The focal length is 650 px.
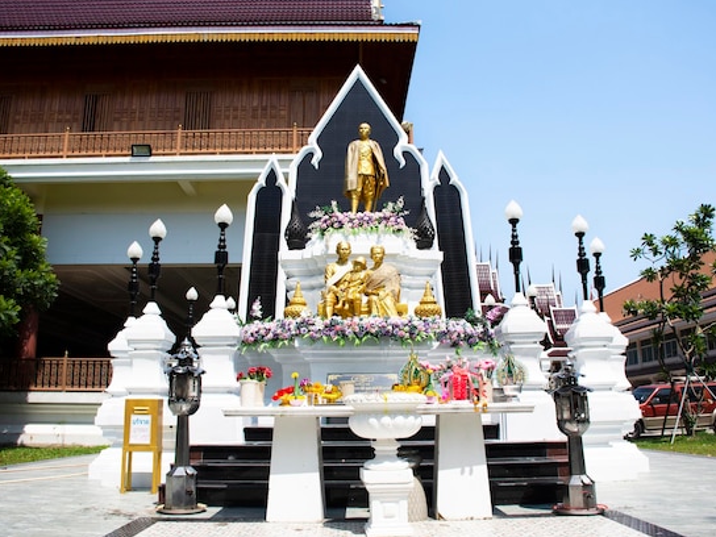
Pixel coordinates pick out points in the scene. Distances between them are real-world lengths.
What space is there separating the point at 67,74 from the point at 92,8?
2.35 m

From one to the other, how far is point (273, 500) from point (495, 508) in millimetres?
1926

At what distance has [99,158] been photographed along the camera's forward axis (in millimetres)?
16448

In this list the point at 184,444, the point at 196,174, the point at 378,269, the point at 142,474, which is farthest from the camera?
the point at 196,174

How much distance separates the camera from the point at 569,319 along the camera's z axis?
29028 millimetres

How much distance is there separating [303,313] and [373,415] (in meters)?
4.76

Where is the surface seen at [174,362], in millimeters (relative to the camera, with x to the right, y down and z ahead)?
(-1658, 850, 5853)

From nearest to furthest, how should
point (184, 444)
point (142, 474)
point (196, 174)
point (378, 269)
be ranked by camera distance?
point (184, 444), point (142, 474), point (378, 269), point (196, 174)

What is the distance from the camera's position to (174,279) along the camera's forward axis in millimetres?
20019

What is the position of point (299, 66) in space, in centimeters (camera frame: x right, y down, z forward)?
(-162, -560, 1798)

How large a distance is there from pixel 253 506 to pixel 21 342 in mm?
12825

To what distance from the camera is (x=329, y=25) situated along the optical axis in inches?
650

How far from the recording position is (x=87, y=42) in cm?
1638

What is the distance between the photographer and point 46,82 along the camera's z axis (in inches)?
712

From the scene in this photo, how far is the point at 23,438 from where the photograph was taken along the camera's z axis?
15.2m

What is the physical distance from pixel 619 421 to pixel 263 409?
15.3 ft

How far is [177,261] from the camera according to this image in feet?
56.2

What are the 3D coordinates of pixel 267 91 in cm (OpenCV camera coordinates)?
(-249, -488, 1790)

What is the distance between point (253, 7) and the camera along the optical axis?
18611 millimetres

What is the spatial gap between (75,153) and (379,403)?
14742 mm

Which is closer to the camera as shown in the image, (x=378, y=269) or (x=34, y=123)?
(x=378, y=269)

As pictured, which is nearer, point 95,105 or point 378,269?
point 378,269

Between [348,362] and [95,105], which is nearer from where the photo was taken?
[348,362]
